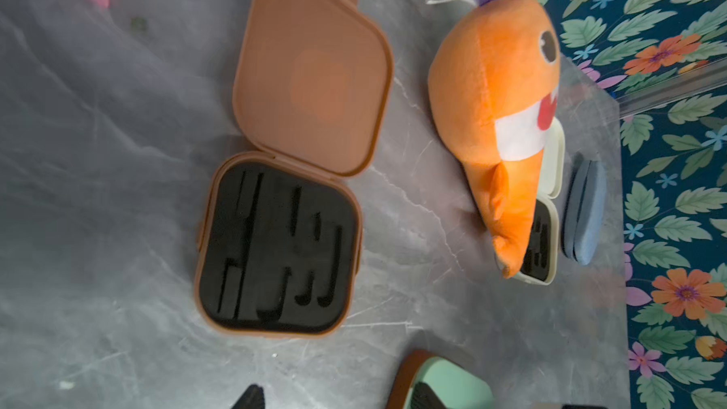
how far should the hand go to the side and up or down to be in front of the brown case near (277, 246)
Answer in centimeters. 4.5 left / 0.3 up
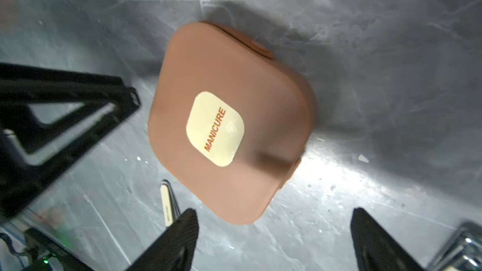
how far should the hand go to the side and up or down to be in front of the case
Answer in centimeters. 2.0 left / 3.3 up
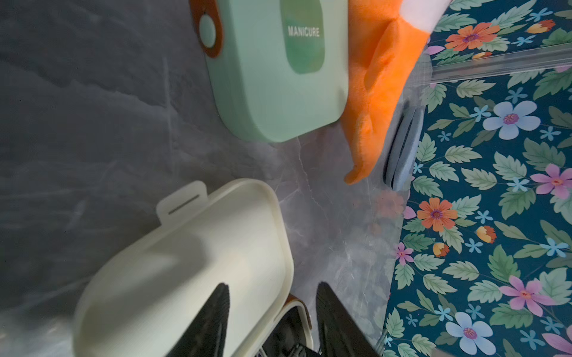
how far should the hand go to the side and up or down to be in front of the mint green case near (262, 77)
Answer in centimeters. 0.7 left / 8.6 up
